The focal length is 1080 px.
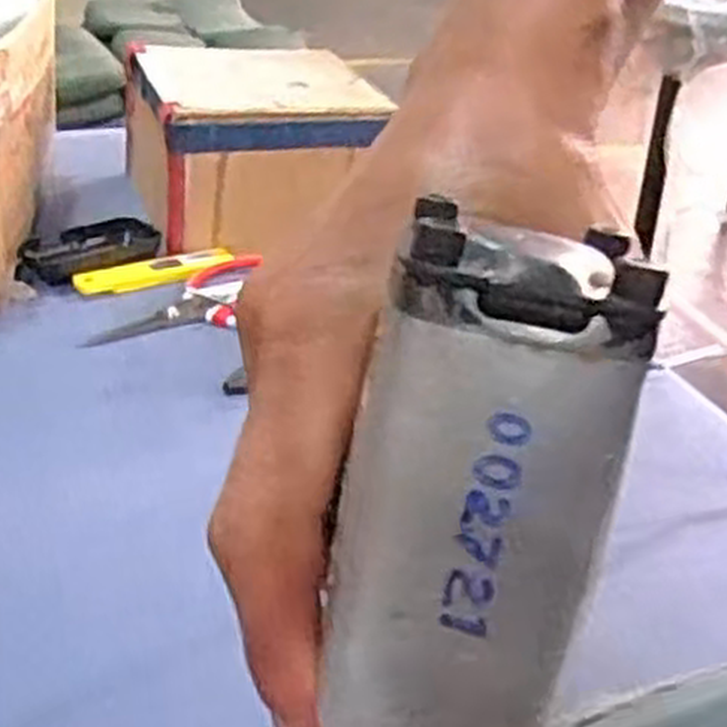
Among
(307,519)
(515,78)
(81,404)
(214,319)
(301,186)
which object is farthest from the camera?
(301,186)

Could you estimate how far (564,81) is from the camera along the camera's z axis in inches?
9.49

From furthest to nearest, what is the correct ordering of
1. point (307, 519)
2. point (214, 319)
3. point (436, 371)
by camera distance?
point (214, 319) → point (307, 519) → point (436, 371)

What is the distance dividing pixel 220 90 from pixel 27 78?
0.589ft

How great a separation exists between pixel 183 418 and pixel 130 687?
223 millimetres

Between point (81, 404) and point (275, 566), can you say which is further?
point (81, 404)

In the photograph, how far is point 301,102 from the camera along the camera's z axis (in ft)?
3.14

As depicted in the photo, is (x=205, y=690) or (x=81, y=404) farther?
(x=81, y=404)

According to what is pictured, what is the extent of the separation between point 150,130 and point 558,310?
0.92 metres

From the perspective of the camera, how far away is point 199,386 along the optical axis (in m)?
0.73

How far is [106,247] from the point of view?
2.862 feet

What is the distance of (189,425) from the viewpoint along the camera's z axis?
68.4 centimetres

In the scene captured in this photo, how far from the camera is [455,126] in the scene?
233 mm

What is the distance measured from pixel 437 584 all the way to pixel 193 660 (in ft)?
1.18

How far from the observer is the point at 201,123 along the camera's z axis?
2.773 ft

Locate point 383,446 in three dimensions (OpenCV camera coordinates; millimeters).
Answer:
(3, 13, 177)

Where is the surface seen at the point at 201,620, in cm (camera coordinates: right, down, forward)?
(-7.9, 12.1, 52.8)

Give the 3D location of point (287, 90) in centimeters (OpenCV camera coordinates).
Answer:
(-6.9, -24.8, 95.9)

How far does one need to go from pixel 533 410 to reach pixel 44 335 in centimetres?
65.1

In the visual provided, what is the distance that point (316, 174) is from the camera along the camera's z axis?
89.2cm

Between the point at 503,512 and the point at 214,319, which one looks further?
the point at 214,319

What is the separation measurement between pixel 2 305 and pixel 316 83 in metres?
0.36

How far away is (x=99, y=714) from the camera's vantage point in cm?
48.4
